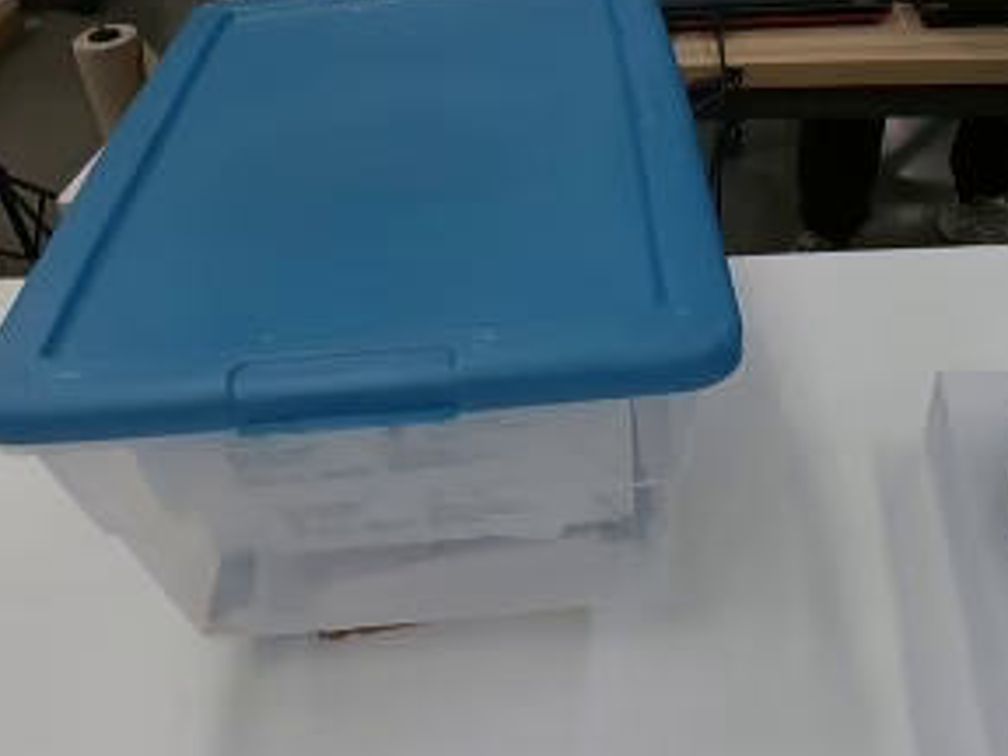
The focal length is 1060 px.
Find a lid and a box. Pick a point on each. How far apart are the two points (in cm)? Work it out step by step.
Lid: at (397, 190), depth: about 52.1 cm
Box: at (414, 505), depth: about 47.6 cm
Offset across the image: about 15.1 cm
Depth offset = 52.1 - 47.6 = 4.5 cm
Distance = sqrt(offset across the image^2 + depth offset^2) = sqrt(15.1^2 + 4.5^2) = 15.8 cm
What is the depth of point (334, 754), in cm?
51.9
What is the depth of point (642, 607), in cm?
56.4
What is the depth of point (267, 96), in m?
0.605
